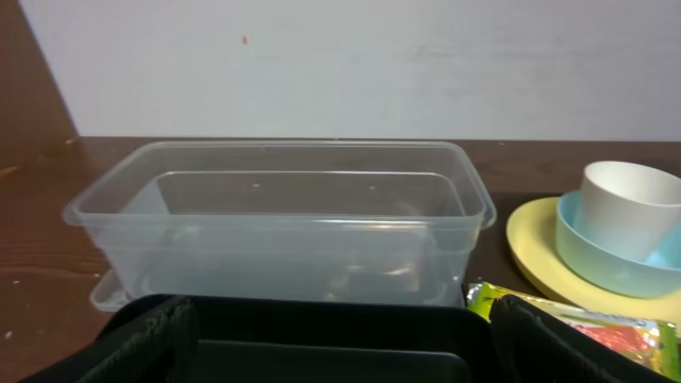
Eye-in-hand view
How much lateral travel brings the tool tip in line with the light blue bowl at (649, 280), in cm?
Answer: right: 24.7
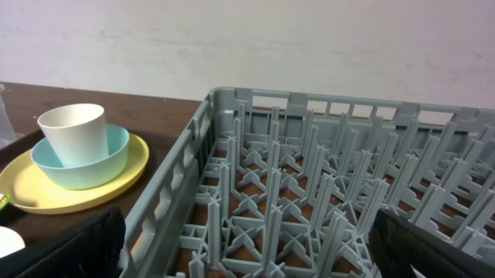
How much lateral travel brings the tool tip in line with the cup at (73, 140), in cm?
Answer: left: 21.6
